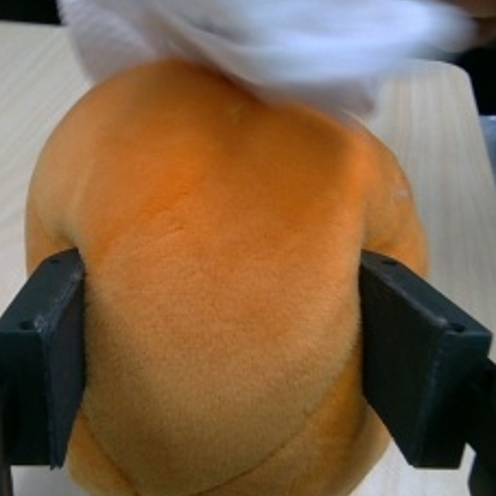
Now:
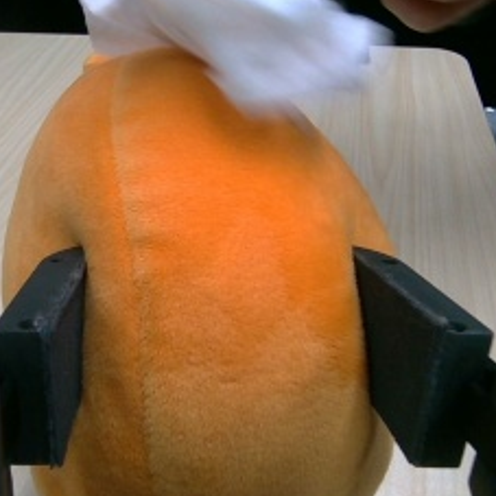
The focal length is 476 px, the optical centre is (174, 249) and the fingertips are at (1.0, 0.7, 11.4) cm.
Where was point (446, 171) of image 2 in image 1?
[436, 195]
